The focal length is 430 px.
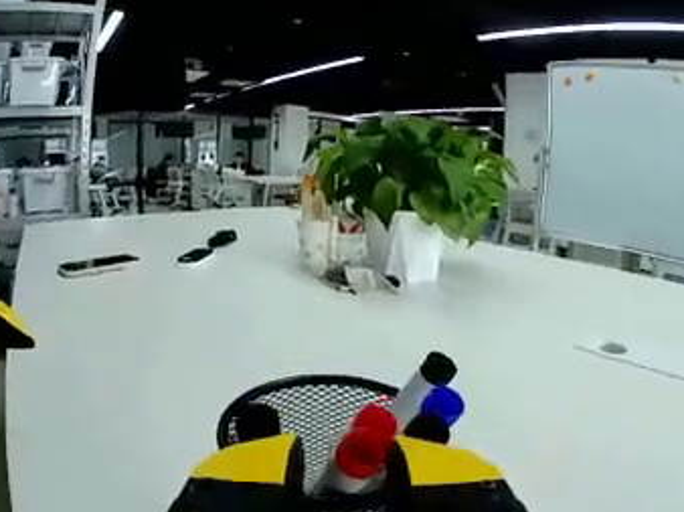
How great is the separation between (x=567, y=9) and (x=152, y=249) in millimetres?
3906

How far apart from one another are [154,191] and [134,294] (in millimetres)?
5723

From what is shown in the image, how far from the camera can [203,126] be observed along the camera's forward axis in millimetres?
5681

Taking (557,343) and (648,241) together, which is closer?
(557,343)

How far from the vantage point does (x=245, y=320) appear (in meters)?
0.536

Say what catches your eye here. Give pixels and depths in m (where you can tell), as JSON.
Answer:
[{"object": "whiteboard", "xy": [674, 171], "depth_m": 0.958}, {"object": "red-capped marker", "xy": [363, 444], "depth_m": 0.113}, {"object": "tabletop", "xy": [136, 361], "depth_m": 0.395}, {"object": "mesh pen holder", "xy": [302, 411]}]

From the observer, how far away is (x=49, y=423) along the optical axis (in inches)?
10.38

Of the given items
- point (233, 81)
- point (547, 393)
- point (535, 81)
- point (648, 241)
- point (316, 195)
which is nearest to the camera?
point (547, 393)

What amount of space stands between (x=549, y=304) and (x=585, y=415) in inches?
14.19

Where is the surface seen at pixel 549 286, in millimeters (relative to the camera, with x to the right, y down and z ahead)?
(405, 60, 763)

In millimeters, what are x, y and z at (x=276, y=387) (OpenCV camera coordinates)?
(-31, 62, 193)

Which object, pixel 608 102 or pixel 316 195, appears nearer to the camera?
pixel 316 195

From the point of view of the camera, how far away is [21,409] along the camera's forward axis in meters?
0.271

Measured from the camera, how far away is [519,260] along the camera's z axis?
1000mm

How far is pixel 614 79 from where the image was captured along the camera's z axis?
41.74 inches

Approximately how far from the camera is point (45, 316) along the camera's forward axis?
48.0cm

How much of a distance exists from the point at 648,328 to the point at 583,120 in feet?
2.961

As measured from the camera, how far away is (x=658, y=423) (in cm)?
28.8
